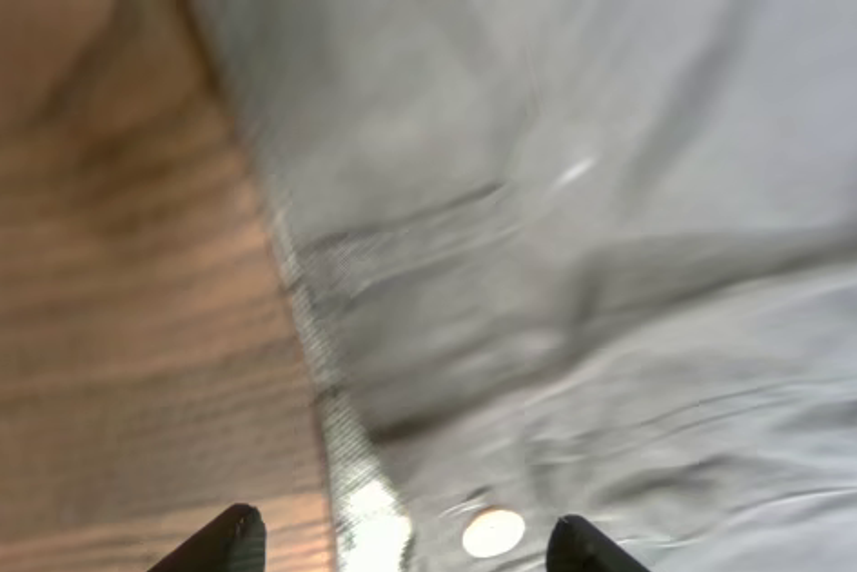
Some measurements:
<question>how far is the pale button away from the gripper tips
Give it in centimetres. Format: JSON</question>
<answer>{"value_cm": 9.8}</answer>
